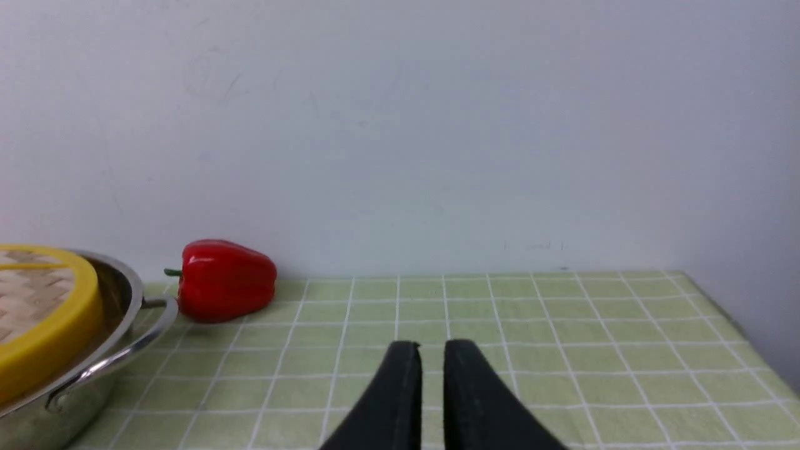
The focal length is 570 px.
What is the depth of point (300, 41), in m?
0.499
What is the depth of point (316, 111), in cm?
52.8
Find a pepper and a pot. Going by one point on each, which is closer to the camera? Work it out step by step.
Pepper: at (225, 288), depth: about 52.2 cm
Pot: at (119, 294), depth: about 45.2 cm
Depths: 45.2 < 52.2
Closer: pot
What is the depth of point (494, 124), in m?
0.538
